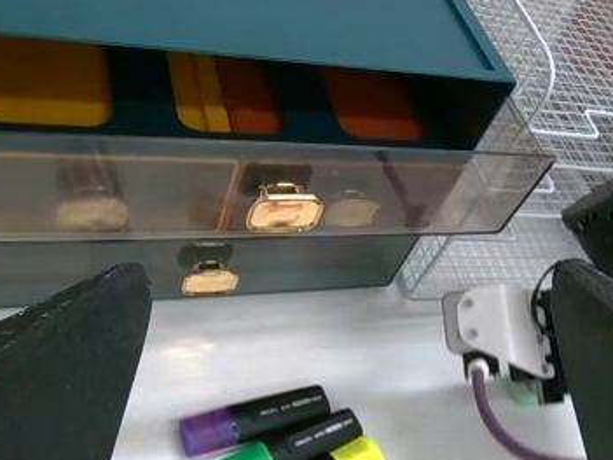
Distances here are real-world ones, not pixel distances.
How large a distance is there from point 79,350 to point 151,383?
0.374 metres

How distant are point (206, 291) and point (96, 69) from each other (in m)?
0.169

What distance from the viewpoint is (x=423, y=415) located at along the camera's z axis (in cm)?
52.1

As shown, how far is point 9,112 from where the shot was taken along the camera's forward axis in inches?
15.33

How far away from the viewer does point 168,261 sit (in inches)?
19.02

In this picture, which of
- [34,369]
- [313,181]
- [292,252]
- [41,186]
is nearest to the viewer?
[34,369]

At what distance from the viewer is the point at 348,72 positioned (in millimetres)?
501

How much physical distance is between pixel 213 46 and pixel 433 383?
32.2 centimetres

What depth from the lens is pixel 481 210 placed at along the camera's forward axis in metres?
0.441

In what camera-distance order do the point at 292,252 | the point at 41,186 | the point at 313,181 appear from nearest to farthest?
1. the point at 41,186
2. the point at 313,181
3. the point at 292,252

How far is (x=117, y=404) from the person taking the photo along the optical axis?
0.455 feet

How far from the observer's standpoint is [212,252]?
0.487 m

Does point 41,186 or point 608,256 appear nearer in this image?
point 41,186

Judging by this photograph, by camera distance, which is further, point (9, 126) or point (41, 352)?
point (9, 126)

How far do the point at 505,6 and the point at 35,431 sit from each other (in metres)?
0.498

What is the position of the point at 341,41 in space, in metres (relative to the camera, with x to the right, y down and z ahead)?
(0.021, -0.110, 0.394)

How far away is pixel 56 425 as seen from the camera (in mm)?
113

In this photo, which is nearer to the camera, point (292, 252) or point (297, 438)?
point (297, 438)

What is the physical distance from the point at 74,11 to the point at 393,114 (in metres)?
0.230

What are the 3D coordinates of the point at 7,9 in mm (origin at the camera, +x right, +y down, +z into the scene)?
(-140, -104, 329)

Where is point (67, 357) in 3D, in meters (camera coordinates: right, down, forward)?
(-0.039, 0.021, 0.117)

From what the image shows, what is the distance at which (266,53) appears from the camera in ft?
1.197

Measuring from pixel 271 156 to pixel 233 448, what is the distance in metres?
0.217
